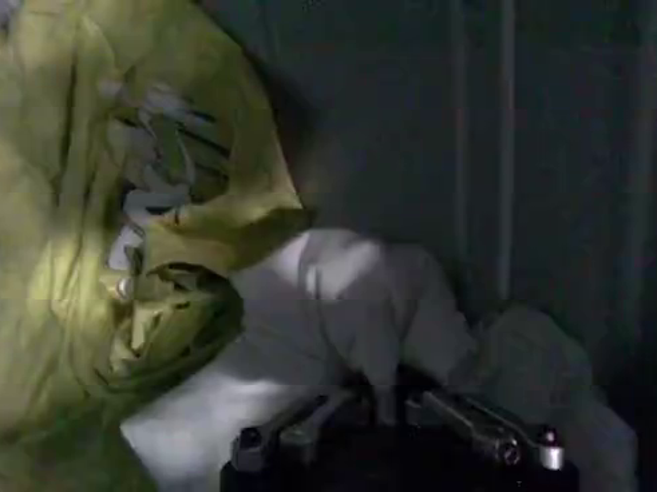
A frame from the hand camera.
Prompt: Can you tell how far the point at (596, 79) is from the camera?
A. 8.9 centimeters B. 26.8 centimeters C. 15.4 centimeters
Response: C.

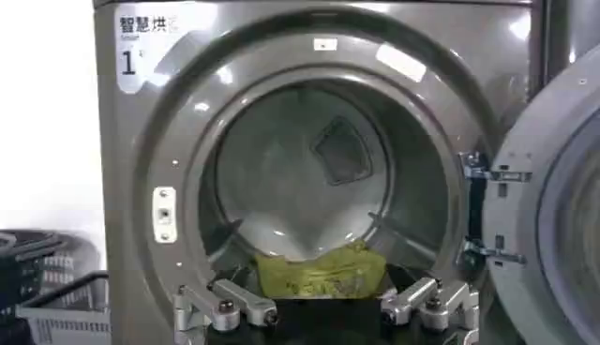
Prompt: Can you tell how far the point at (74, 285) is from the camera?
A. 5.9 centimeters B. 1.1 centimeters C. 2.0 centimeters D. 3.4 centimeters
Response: D.

